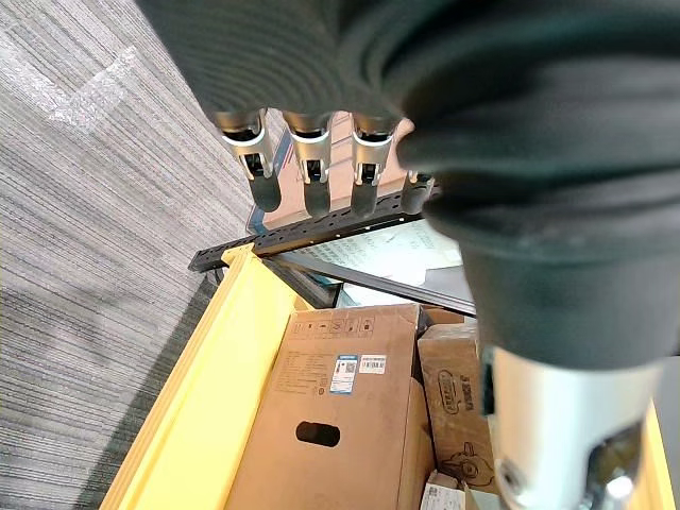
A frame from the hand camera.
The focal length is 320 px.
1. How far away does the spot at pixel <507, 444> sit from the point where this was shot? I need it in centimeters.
6.8 cm
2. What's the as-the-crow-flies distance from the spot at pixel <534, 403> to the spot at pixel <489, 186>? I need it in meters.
0.042 m
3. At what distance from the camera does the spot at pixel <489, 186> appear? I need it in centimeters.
5.2 cm
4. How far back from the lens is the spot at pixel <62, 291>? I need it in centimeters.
50.6 cm
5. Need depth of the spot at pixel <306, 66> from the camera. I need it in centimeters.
6.8 cm
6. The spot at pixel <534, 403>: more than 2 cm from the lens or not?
yep
